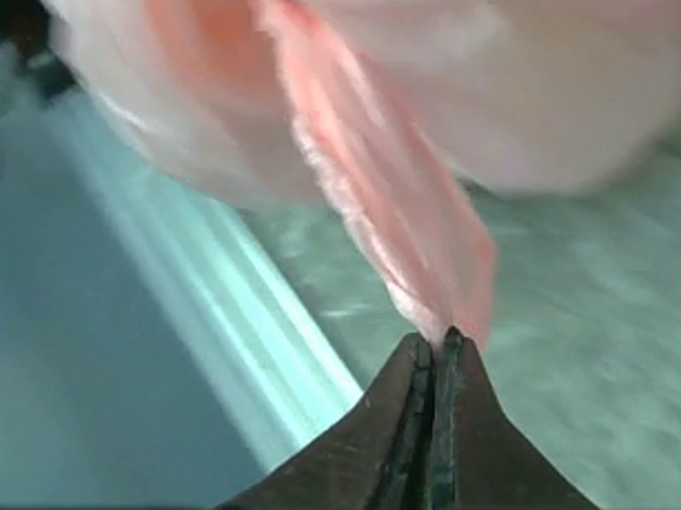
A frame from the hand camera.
| distance from camera to point 202,202 | 51cm. |
| point 471,462 camera range | 9cm. |
| distance from point 471,462 to point 202,202 | 43cm. |
| measured distance point 333,296 to point 586,451 | 15cm. |
| camera-nearest of point 236,249 and point 586,451 | Point 586,451. |
